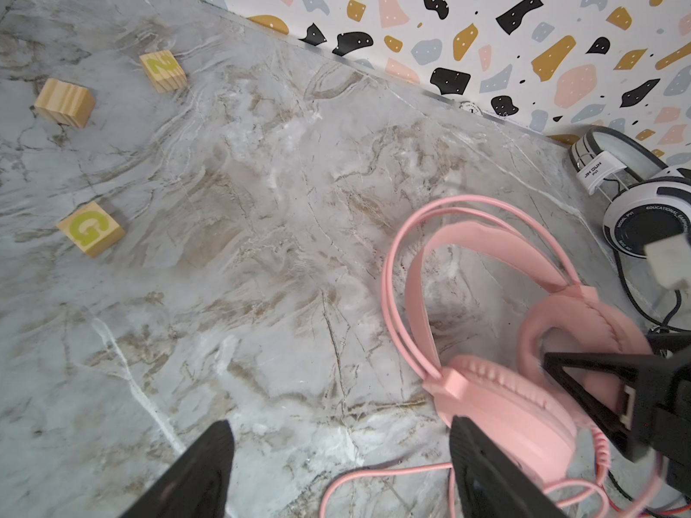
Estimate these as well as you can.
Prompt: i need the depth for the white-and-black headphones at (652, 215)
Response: approximately 0.365 m

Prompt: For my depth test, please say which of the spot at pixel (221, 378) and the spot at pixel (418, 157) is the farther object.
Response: the spot at pixel (418, 157)

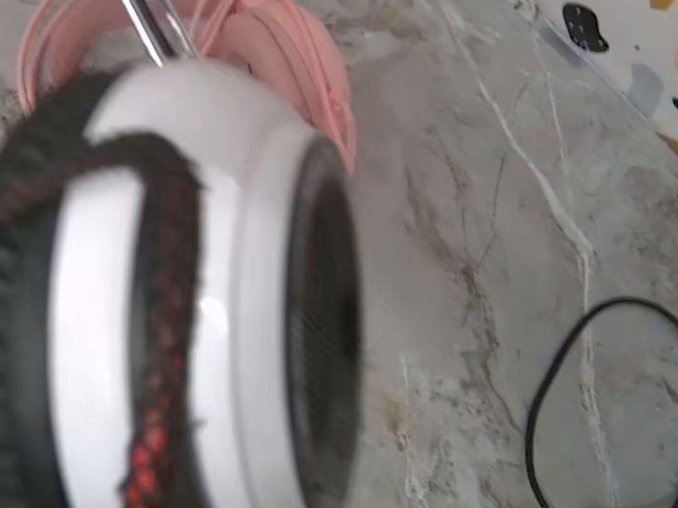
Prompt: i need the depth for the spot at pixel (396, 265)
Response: approximately 0.482 m

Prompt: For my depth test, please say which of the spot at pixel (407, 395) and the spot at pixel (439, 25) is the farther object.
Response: the spot at pixel (439, 25)

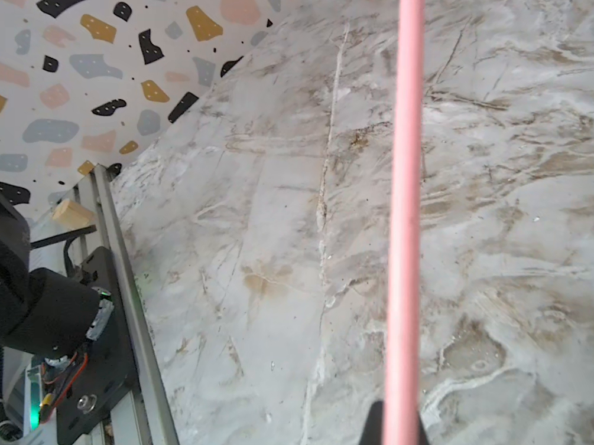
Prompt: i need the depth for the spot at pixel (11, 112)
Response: approximately 0.626 m

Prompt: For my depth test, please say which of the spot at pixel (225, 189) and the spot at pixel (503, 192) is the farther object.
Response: the spot at pixel (225, 189)

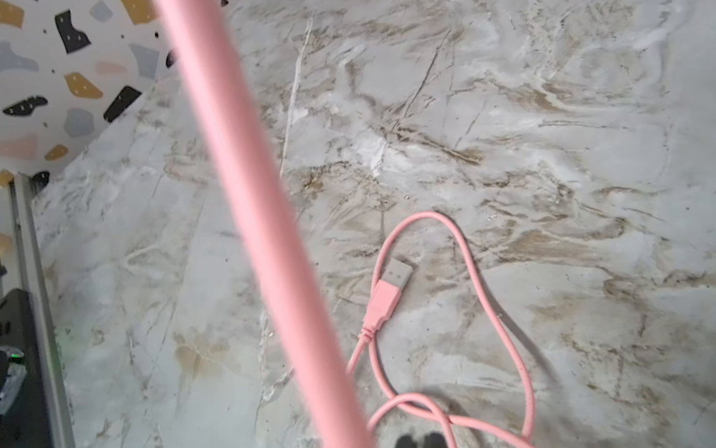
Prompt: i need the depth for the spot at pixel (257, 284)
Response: approximately 0.325 m

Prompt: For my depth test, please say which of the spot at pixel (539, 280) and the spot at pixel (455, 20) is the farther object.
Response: the spot at pixel (455, 20)

